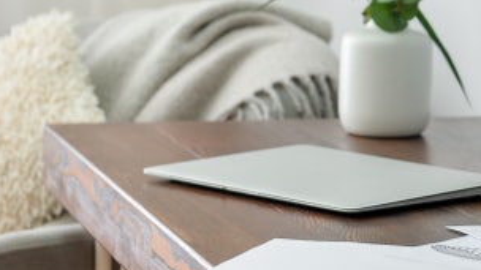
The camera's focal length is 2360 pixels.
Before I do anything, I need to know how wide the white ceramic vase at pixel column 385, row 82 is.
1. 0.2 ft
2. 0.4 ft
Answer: 2
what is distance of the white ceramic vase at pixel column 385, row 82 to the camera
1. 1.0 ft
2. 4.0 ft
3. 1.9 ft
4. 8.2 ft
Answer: 4
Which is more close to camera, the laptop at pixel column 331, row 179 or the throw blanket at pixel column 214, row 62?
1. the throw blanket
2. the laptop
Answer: 2
